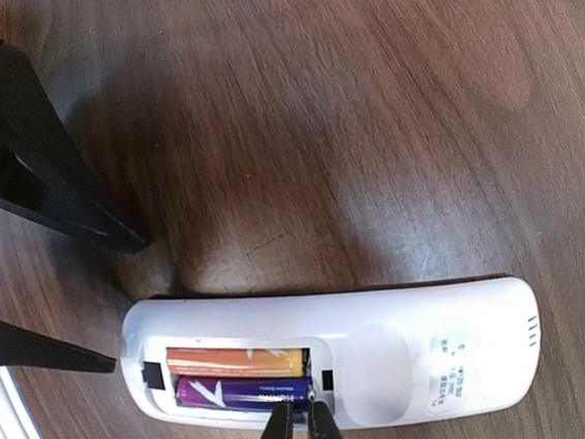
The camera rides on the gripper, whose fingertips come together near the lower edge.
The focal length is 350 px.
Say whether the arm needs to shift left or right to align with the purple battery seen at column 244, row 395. Left!
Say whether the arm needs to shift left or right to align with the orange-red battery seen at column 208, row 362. Left!
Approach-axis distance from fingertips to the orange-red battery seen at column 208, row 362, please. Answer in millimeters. 11 mm in the pointing direction.
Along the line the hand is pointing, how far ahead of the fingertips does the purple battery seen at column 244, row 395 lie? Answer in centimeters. Still 0.5 cm.
